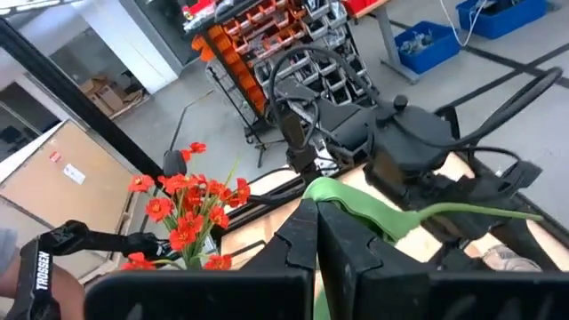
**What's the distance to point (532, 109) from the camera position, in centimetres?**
approx. 173.7 centimetres

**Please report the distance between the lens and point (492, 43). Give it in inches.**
approx. 94.0 inches

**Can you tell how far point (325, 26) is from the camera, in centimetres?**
approx. 215.2 centimetres

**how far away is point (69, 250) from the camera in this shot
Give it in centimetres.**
approx. 65.5 centimetres

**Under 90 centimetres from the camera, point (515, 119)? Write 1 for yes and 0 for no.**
0

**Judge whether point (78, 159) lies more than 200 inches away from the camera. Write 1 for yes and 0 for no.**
0

